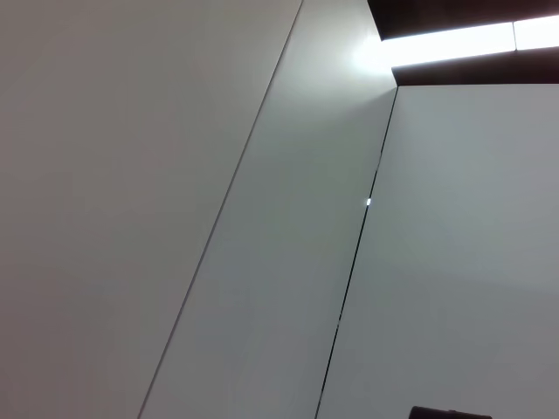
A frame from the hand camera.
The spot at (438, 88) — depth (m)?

1.14m

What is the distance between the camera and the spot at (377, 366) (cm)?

89cm

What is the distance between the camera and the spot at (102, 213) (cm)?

47cm

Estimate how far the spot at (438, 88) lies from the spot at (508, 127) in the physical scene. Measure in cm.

20cm

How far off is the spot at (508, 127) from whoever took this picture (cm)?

100cm

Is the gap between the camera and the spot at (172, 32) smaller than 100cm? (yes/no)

Yes

